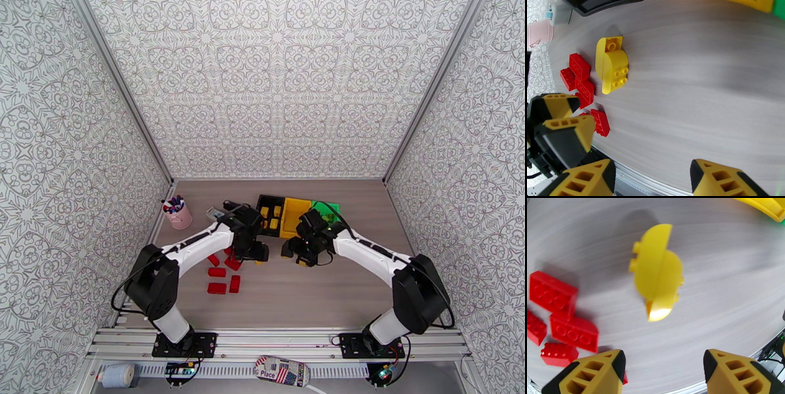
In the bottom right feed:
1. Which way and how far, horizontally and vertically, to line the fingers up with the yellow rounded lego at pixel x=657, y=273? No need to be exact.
Left by 0 inches; up by 2 inches
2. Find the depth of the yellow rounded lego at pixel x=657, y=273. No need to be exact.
4 inches
